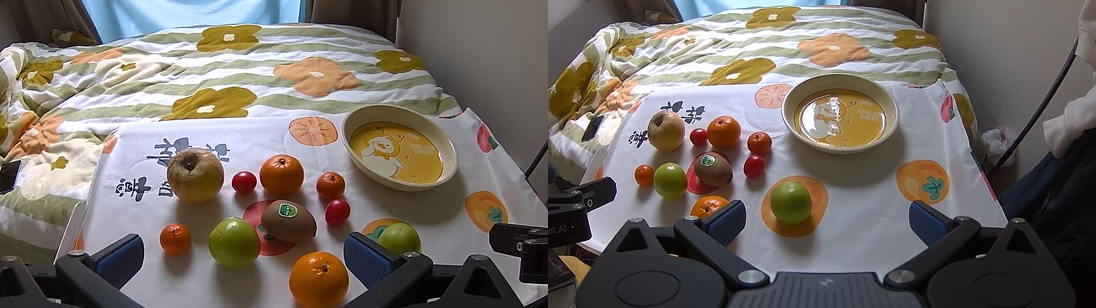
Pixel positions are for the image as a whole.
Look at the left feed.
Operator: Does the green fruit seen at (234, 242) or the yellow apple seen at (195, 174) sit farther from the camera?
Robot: The yellow apple, it's more distant.
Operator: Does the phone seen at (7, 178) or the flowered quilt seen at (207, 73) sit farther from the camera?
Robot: The flowered quilt, it's more distant.
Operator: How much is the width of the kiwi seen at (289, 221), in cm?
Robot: Close to 4.6 centimetres.
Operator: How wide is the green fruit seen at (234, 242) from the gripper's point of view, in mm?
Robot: 56 millimetres, roughly.
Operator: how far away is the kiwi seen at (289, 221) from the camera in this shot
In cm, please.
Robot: Around 34.3 centimetres.
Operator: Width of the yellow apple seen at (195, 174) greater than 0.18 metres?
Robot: No
